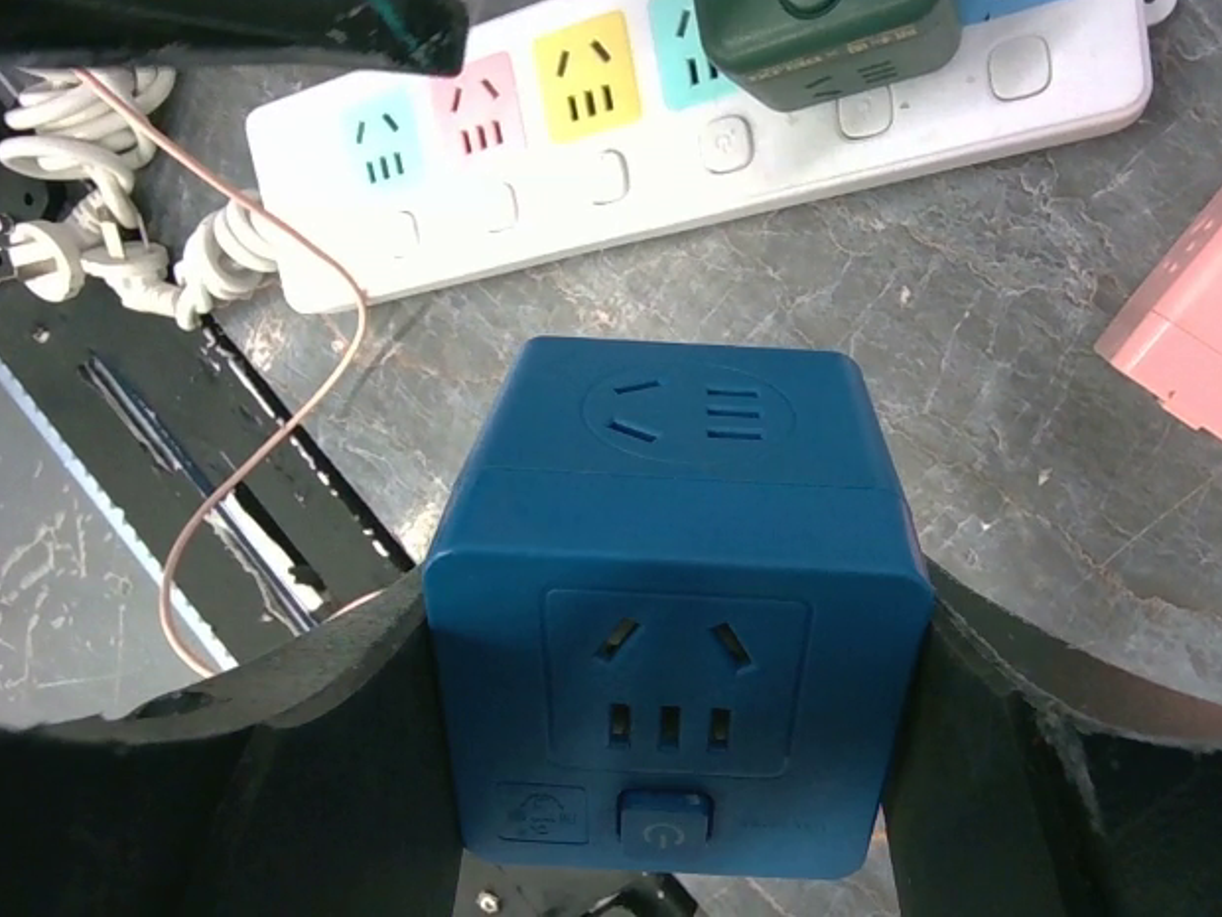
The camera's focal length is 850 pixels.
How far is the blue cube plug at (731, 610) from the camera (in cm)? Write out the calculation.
Real size ≈ 5.8 cm
Endpoints: (427, 596), (927, 620)
Apparent size = sqrt((927 - 427)^2 + (620 - 596)^2) = 501 px
Distance = focal length * real size / apparent size = 850 * 5.8 / 501 = 9.8 cm
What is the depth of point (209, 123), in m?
0.364
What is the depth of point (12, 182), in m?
0.400
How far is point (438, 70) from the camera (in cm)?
15.7
